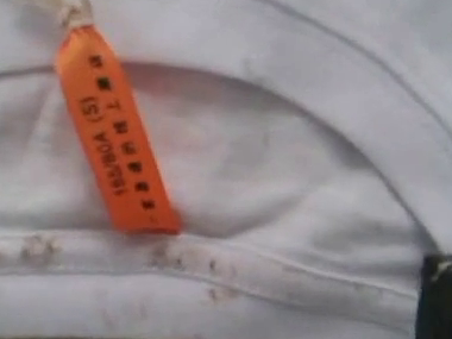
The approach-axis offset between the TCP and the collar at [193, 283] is 0.026 meters.
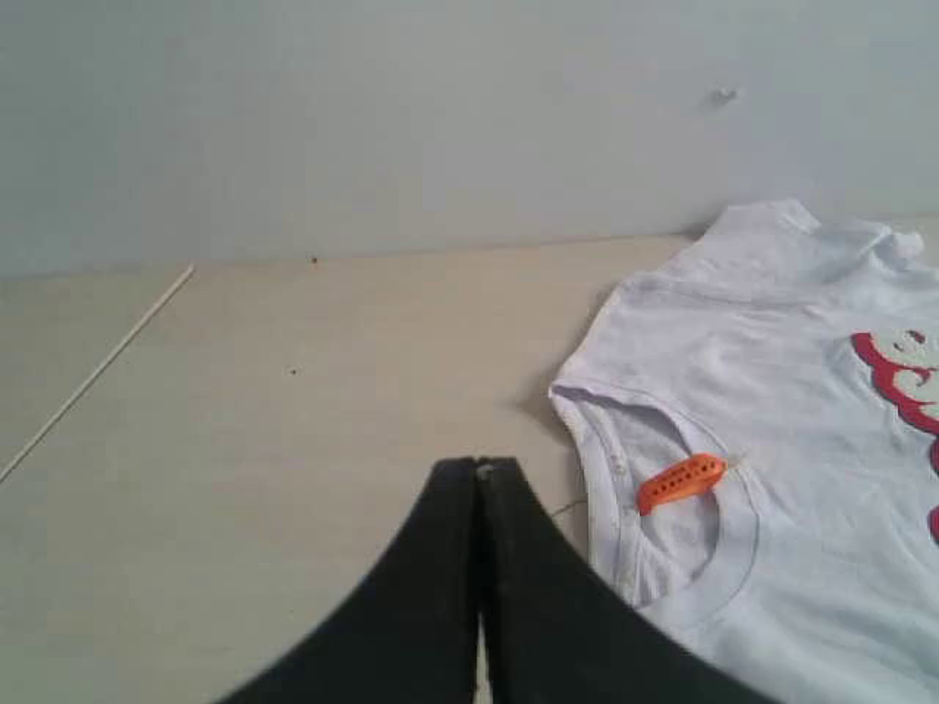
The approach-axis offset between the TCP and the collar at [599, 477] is 0.252 meters.
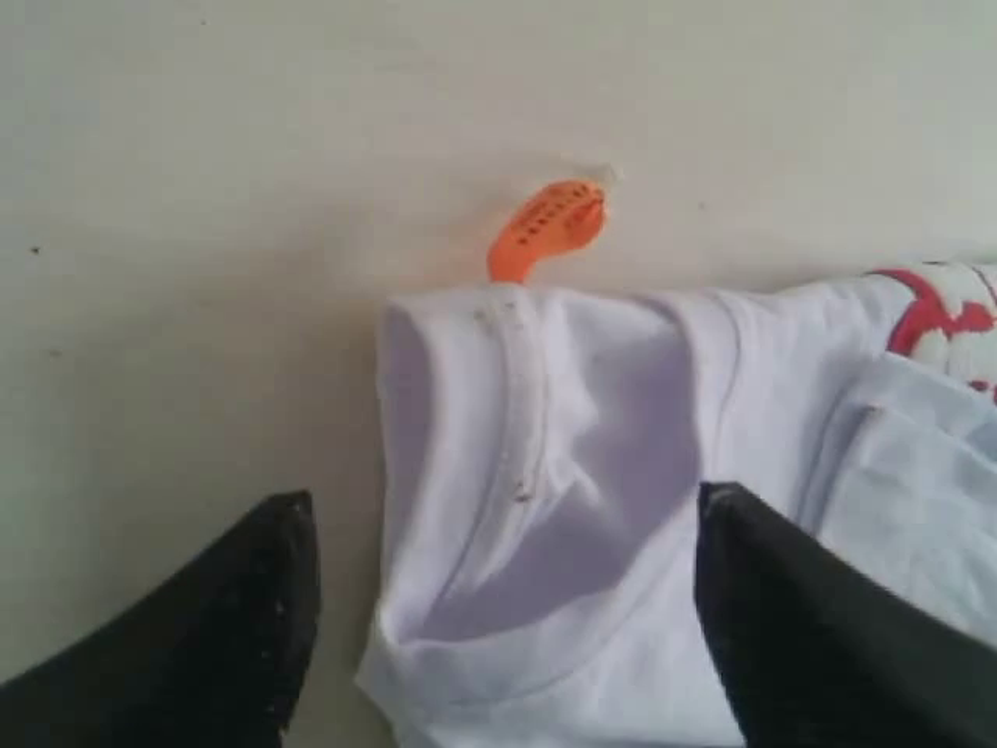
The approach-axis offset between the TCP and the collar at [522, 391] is 0.034 meters.
